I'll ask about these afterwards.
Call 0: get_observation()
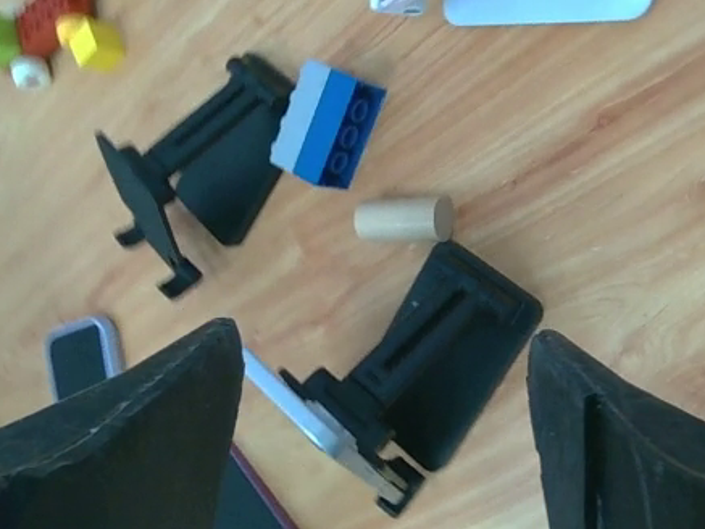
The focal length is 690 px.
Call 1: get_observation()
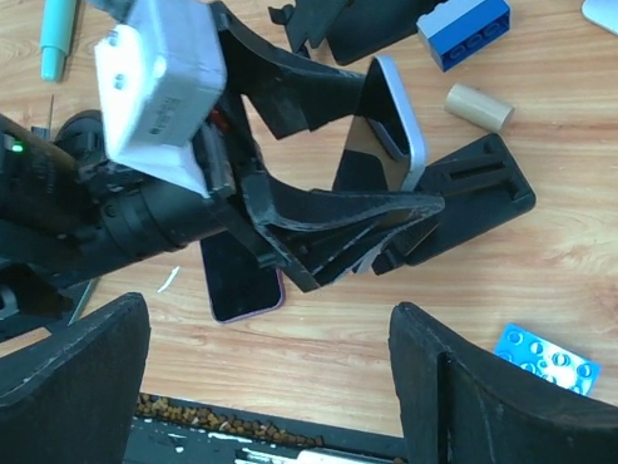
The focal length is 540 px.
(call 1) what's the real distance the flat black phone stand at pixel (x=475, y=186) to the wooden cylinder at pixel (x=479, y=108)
Roughly 7.6 centimetres in a straight line.
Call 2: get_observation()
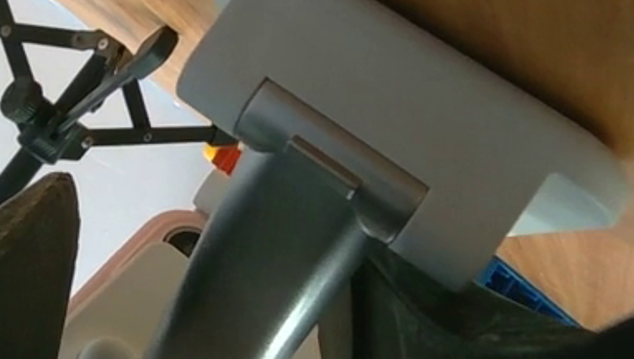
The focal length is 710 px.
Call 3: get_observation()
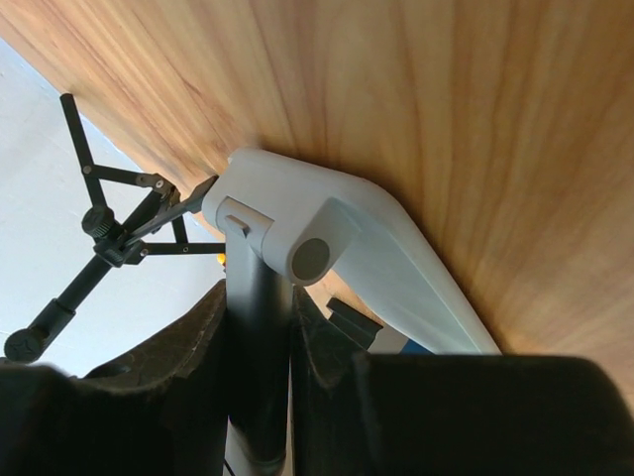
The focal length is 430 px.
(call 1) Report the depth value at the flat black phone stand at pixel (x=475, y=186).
I'd estimate 39.7 centimetres.
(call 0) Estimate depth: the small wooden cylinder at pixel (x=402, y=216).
37.0 centimetres or so.
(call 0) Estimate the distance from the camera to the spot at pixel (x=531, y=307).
Estimated at 34.4 centimetres.
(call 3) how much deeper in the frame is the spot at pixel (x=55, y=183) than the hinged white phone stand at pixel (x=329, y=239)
The spot at pixel (x=55, y=183) is 29.8 centimetres farther back.
